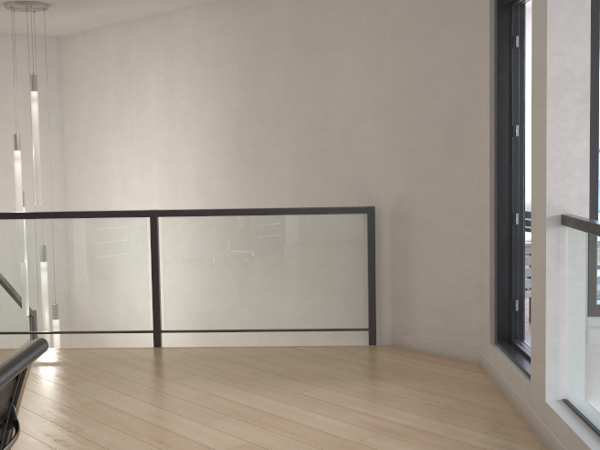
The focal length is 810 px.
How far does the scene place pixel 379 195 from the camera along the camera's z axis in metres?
5.85

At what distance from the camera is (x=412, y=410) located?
4457 mm

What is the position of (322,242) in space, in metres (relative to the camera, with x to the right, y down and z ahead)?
(0.16, 0.12, 5.83)

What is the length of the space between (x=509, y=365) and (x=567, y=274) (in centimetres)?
95

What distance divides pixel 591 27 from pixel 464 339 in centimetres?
235

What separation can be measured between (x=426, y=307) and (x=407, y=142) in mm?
1142

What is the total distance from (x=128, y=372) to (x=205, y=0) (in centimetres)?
332

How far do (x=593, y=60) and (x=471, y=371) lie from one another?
2182 mm

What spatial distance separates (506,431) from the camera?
4129mm

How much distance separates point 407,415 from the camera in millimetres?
4370

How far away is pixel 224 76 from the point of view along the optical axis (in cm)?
696

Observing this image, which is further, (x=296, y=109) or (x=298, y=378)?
(x=296, y=109)

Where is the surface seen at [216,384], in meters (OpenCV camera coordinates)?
(-0.51, 0.97, 4.95)

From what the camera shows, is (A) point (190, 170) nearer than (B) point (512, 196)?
No

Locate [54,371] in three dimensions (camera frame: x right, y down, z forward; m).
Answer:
(-1.61, 0.96, 5.26)

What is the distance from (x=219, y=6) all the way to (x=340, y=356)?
3.24 metres

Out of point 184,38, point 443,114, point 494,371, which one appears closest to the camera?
point 494,371

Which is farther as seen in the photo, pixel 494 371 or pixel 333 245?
pixel 333 245

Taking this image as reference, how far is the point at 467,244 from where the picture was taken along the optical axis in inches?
211

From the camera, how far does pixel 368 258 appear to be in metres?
5.82

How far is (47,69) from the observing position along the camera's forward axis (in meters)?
8.85

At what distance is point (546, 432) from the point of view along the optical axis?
12.8ft

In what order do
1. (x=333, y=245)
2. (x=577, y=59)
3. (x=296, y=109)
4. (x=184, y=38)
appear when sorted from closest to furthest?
(x=577, y=59) < (x=333, y=245) < (x=296, y=109) < (x=184, y=38)
